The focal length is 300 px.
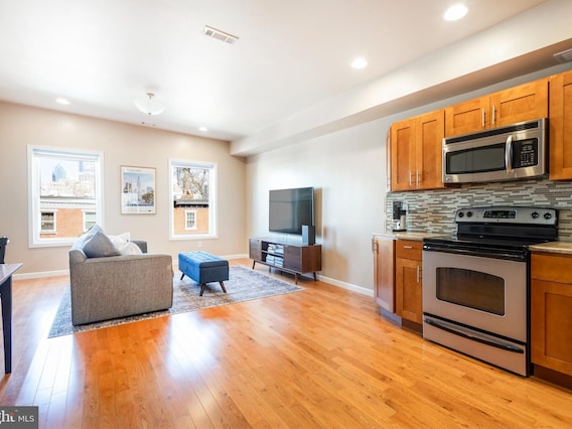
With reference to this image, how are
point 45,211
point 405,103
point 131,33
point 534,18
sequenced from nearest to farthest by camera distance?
point 534,18 < point 131,33 < point 405,103 < point 45,211

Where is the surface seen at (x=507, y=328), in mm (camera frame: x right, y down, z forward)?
(1645, 849, 2170)

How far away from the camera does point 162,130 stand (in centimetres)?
631

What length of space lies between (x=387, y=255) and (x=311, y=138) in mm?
2875

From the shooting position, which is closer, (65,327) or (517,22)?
(517,22)

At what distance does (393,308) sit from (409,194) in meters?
1.44

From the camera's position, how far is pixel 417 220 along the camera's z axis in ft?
11.7

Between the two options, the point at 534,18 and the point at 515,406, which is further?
the point at 534,18

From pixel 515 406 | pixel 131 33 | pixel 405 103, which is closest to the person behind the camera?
pixel 515 406

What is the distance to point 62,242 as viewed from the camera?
5366mm

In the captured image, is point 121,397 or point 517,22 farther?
point 517,22

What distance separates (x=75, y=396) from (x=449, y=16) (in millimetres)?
3949

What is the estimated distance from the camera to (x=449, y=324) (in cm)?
254

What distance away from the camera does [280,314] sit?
3414 mm

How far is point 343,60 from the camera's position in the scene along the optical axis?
10.7 feet

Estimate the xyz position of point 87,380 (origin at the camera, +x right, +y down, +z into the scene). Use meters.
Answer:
(-1.40, 1.16, 2.11)

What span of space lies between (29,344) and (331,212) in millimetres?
3944

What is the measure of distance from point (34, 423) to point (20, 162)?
4.94 m

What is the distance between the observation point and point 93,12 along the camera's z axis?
8.34ft

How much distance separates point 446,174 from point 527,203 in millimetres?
704

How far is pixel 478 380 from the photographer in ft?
6.80

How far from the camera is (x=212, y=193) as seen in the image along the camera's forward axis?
7111 mm

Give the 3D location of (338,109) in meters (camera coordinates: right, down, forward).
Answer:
(0.75, -1.49, 4.18)
